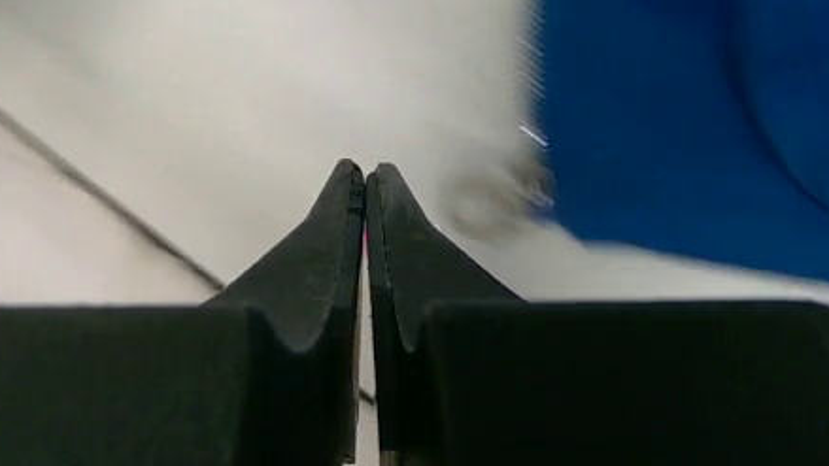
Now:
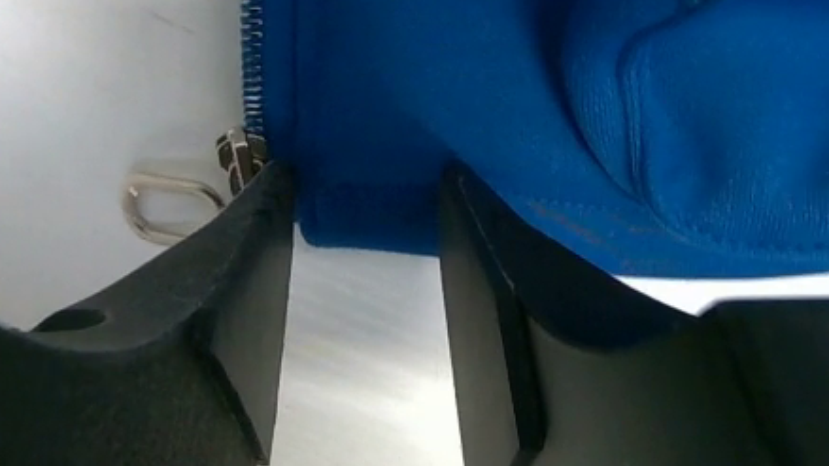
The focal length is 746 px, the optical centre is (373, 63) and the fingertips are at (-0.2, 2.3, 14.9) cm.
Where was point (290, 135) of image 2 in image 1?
[559, 160]
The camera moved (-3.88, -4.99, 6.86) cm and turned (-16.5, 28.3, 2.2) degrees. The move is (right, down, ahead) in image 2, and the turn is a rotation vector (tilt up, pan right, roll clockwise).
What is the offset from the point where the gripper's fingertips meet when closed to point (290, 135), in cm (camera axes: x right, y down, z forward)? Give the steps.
Same point in image 1: (559, 160)
Lens distortion: small
Corrected for the turn = (559, 160) rotated by (16.5, -28.3, -2.2) degrees = (180, -61)
Shift in y = -61 − 135 = -196 px
Pixels from centre = -61 − 63 = -124 px
Depth = (focal length × move down − pixels from centre × move ahead) / shift = (746 × (-4.99) − (-124) × 6.86) / (-196) = (-3722.54 − (-850.64)) / (-196) = -2871.9 / (-196) = 14.7 cm
Right of the camera = (x − centre x) × depth / focal length = (290 − 373) × 14.7 / 746 = -1.6 cm
Down from the camera = (y − centre y) × depth / focal length = (135 − 63) × 14.7 / 746 = 1.4 cm
Offset = (right, down, depth) − fingertips = (-1.6, 1.4, 14.7) − (-0.2, 2.3, 14.9) = (-1.4, -0.9, -0.2) cm
Would the fingertips close on that exact spot? maybe
